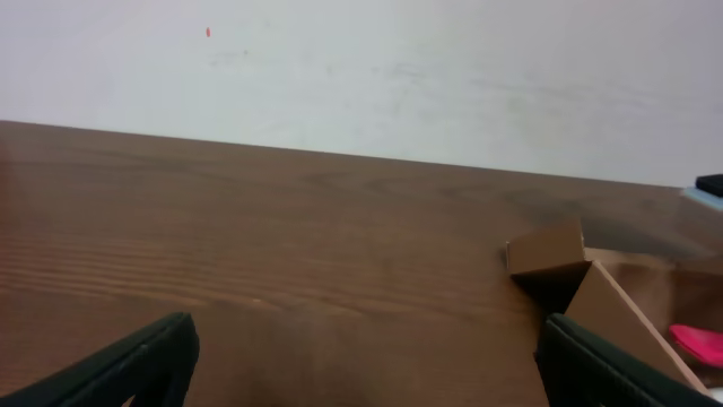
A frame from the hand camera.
**Identify whether the box @ (606, 299) is left or right of the gripper in the image. Format: JSON**
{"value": "right"}

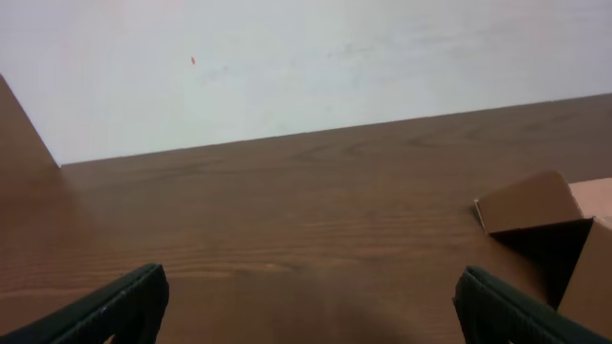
**Identify whether the box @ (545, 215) is left or right of the gripper in the image. Format: JSON**
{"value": "right"}

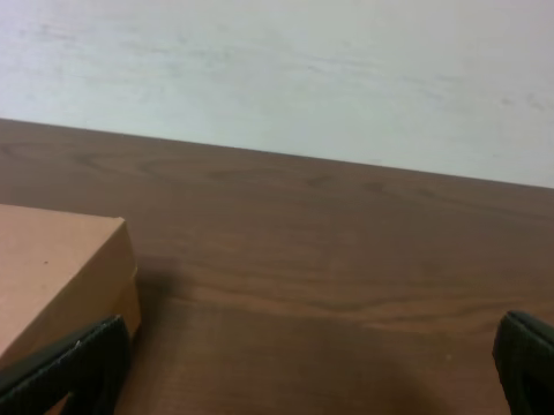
**Identify whether the box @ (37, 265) is left or right of the gripper in the image. Format: JSON**
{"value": "left"}

